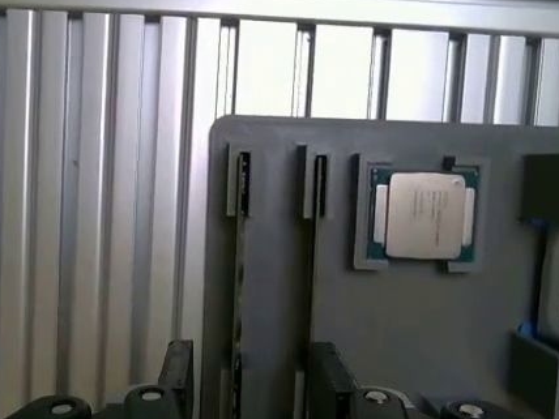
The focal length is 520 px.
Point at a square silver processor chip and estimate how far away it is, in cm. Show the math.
Pixel: (426, 201)
Edges: (425, 172), (425, 259)
Size in pixels = 259 - 172 = 87 px
Actual size ≈ 4.2 cm
Distance from the camera = focal length · actual size / size in pixels = 520 · 4.2 / 87 = 25.1 cm
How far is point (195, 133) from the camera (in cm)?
26.8
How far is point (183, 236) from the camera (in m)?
0.271
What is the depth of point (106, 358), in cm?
27.5
